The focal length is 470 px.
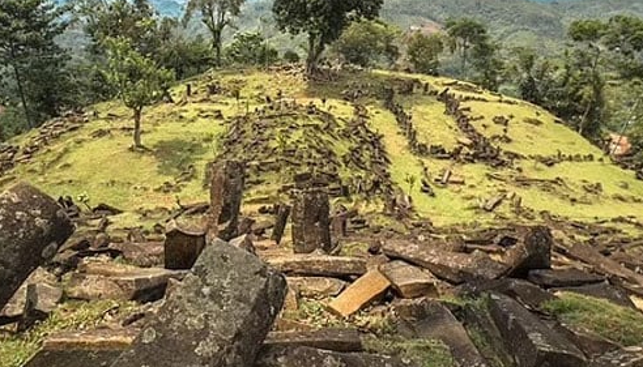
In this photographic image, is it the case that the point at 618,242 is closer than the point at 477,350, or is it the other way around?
the point at 477,350

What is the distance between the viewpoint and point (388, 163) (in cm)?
2193

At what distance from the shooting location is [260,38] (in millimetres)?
49901

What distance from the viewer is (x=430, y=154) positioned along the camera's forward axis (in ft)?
79.0

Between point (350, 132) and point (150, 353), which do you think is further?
point (350, 132)

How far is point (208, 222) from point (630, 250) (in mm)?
11186

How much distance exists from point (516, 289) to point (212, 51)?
1819 inches

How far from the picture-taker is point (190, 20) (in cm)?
4199

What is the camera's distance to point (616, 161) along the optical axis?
28.0m

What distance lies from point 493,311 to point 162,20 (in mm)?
43025

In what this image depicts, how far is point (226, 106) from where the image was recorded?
27.1 m

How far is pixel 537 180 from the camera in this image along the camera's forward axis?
2177 centimetres

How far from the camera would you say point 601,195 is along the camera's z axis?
69.7ft

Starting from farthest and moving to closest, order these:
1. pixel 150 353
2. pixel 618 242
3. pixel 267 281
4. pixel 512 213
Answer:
pixel 512 213 > pixel 618 242 > pixel 267 281 > pixel 150 353

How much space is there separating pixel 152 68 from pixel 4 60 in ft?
59.0

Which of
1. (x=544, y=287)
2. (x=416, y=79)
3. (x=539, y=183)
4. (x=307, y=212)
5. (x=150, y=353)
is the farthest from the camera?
(x=416, y=79)

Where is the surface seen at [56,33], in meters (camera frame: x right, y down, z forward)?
(-19.17, -10.89, 32.90)

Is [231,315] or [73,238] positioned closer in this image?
[231,315]

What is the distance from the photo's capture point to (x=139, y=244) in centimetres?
942

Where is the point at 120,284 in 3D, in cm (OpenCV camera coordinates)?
(-268, 134, 616)

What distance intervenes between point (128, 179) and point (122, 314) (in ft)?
47.4

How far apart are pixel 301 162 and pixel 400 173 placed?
481 centimetres

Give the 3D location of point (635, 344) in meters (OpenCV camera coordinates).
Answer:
(3.25, 1.66, 5.01)
